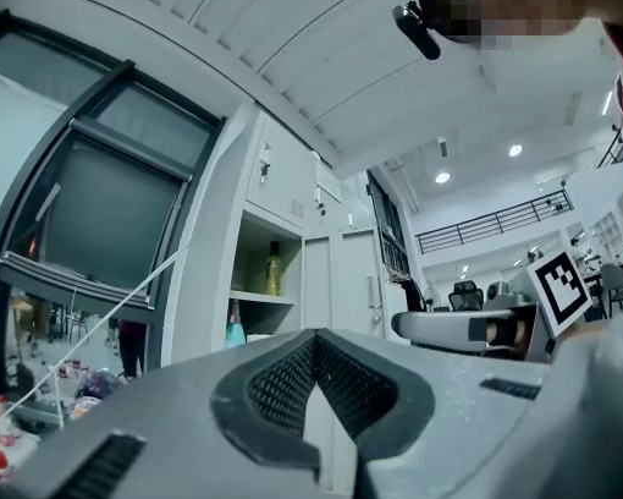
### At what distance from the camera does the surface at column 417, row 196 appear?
568.3 centimetres

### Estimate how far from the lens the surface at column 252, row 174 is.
52.8 centimetres

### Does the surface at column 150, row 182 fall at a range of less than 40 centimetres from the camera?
no

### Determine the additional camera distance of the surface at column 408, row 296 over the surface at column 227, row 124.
153.8 centimetres

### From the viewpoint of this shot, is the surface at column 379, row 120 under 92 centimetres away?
no

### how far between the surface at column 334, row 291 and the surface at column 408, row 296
268.9 centimetres

